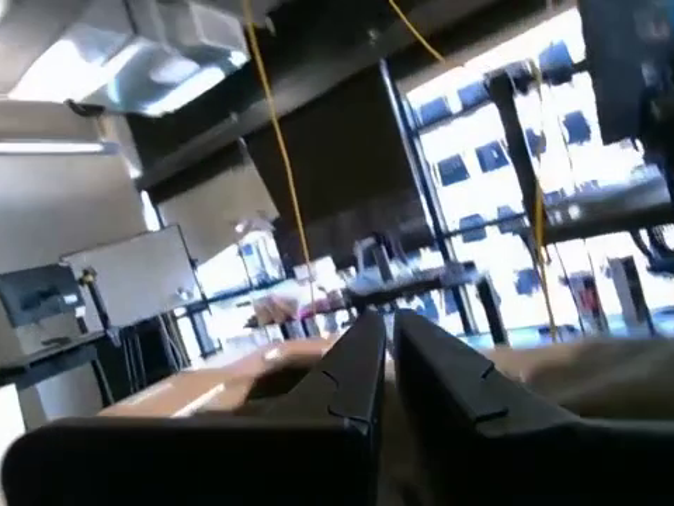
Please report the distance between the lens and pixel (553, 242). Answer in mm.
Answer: 1170 millimeters, roughly.
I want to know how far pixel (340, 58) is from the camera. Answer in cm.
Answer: Approximately 350.3 centimeters.
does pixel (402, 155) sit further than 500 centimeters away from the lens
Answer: no
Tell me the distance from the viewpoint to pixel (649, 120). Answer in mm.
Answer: 534 millimeters or so.
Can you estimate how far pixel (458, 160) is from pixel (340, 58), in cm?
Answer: Just about 120.2 centimeters.
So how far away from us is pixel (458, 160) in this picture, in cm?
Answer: 335.4 centimeters or so.
